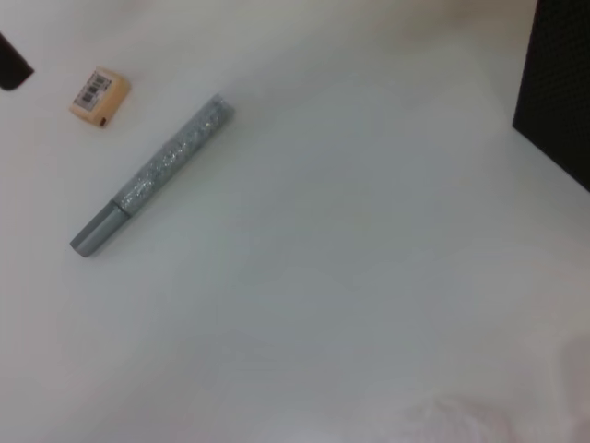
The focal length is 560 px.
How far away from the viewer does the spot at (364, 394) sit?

Around 24.4cm.

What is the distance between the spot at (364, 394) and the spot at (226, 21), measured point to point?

Around 22.8cm, point to point.

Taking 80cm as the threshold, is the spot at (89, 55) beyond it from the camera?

No.

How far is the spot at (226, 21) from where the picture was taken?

Close to 33.7cm.

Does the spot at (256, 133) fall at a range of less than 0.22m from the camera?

No.

